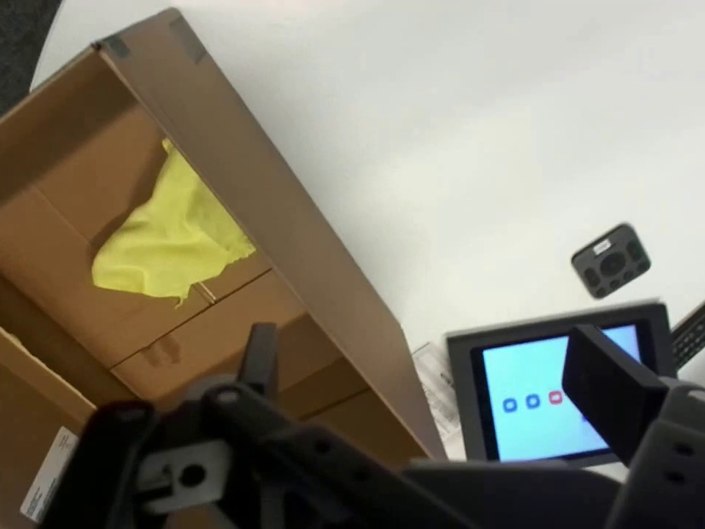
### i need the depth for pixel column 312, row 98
around 58 cm

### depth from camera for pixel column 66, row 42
around 52 cm

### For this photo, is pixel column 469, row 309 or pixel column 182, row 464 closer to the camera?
pixel column 182, row 464

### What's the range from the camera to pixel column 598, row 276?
around 74 cm

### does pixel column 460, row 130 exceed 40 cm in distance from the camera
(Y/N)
Y

